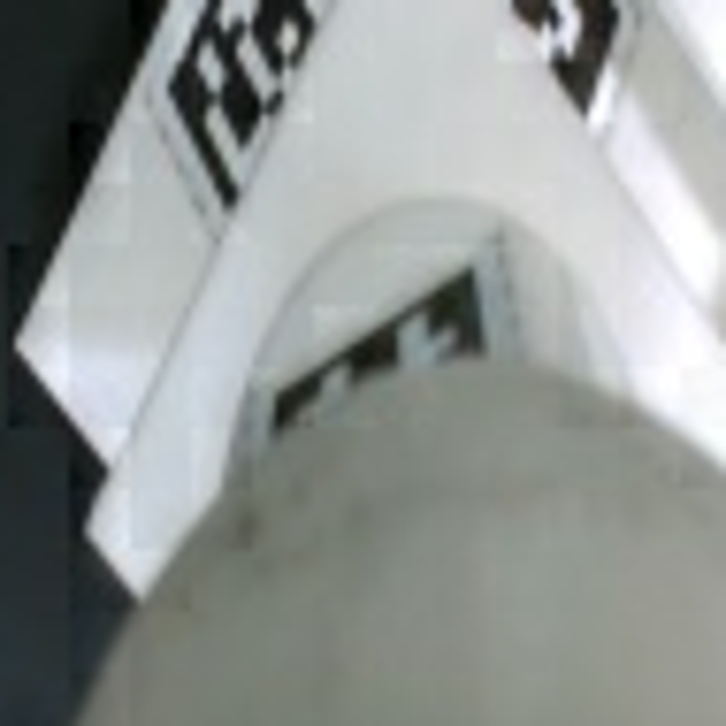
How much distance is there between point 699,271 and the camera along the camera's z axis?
0.19 m

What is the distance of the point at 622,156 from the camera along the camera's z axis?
0.601 feet

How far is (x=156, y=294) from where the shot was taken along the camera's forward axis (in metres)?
0.18

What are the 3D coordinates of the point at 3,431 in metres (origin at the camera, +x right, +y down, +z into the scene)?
(-0.060, 0.006, 0.202)

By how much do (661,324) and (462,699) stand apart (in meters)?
0.07

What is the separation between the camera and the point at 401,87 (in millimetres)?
131

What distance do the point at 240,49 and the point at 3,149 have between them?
0.04m

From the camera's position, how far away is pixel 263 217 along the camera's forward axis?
132mm

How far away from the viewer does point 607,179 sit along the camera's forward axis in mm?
133

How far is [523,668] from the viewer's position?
0.07 metres

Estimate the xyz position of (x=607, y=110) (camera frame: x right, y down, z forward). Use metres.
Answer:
(0.037, -0.021, 0.181)

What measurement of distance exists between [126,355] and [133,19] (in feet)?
0.10

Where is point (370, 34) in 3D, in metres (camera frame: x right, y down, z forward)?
(0.001, -0.020, 0.130)

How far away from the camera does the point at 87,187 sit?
0.19m

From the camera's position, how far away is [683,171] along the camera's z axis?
0.608ft
